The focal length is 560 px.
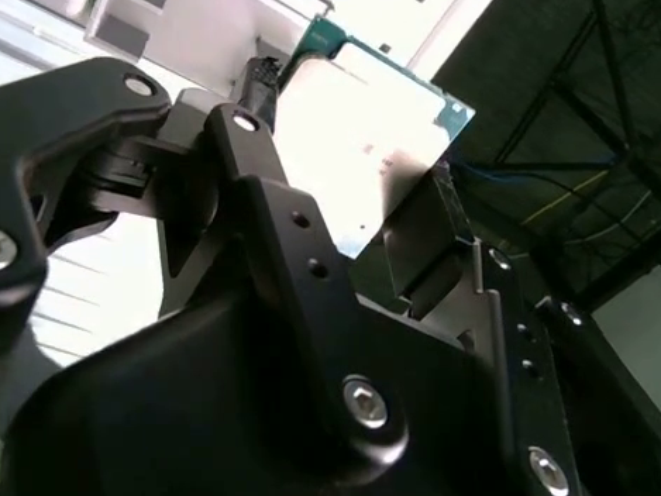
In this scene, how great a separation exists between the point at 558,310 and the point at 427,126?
0.054 metres

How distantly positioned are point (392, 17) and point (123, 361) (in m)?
0.343

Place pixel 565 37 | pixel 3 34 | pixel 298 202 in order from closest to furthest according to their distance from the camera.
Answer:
pixel 298 202 → pixel 3 34 → pixel 565 37

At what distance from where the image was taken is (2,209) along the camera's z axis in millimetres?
66

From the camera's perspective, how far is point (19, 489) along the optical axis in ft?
0.173

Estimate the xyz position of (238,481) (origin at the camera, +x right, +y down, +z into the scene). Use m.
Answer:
(-0.010, 0.026, 0.061)

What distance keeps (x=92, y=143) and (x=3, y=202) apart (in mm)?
26

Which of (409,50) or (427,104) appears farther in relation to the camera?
(409,50)

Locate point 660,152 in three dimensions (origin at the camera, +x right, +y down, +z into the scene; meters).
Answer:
(0.851, -0.246, 1.476)

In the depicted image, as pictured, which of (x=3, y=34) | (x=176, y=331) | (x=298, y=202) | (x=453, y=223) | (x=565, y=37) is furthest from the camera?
(x=565, y=37)

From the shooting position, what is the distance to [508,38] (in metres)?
1.220

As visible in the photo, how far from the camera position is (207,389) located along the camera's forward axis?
0.222ft

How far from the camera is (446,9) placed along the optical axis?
360mm

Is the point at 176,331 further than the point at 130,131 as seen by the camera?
No

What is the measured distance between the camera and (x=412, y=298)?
0.467 ft

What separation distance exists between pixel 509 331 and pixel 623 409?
31mm

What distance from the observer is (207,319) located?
7.7cm

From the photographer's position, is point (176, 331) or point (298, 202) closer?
point (176, 331)

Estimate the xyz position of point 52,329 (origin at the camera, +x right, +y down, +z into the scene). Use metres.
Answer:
(-0.260, 0.076, 0.509)

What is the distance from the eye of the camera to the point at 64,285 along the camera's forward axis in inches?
18.71

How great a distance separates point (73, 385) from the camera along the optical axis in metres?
0.060

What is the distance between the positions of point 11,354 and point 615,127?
1546 millimetres

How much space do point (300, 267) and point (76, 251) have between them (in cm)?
42.4
